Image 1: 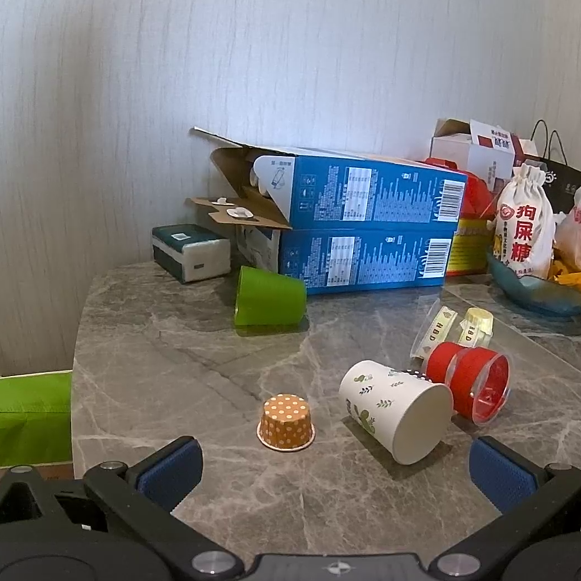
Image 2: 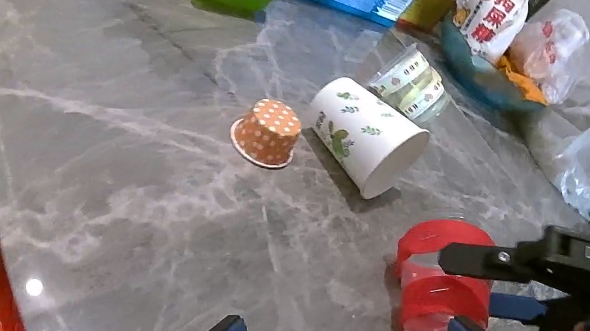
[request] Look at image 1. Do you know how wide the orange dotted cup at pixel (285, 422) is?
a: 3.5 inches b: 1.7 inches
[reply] b
